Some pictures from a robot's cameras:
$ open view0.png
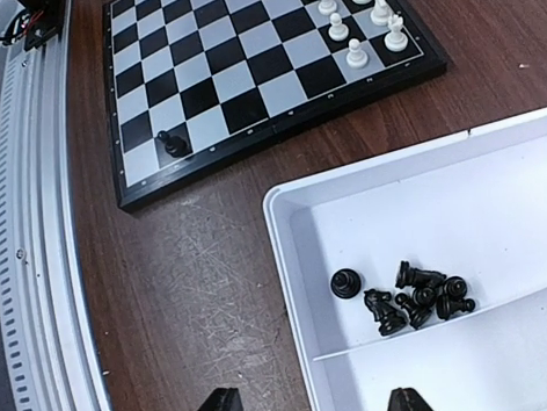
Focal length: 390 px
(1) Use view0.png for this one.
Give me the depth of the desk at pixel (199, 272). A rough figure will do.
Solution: 0.28 meters
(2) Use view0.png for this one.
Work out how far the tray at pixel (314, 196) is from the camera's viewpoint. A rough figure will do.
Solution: 0.25 meters
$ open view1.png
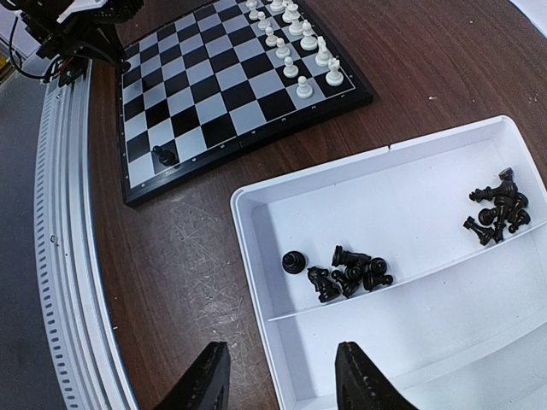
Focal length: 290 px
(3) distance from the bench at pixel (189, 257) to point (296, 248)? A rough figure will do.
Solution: 0.10 meters
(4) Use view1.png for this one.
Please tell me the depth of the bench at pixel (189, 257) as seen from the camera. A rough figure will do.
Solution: 0.27 meters
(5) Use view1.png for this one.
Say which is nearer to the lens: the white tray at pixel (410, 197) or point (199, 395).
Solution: point (199, 395)
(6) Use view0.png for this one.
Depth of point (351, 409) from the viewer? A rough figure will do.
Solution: 0.22 meters
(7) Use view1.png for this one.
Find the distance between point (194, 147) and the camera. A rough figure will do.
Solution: 0.28 meters
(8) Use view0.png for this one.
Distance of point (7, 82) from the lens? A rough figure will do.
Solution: 0.45 meters
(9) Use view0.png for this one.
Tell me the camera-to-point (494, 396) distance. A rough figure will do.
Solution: 0.20 meters
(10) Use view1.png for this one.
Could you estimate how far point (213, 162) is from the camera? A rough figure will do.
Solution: 0.28 meters
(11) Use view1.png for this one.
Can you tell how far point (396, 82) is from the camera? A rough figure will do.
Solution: 0.28 meters
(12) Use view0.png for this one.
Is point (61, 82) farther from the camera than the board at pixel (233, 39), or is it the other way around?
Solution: point (61, 82)
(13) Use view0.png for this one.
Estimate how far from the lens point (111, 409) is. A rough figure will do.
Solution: 0.27 meters
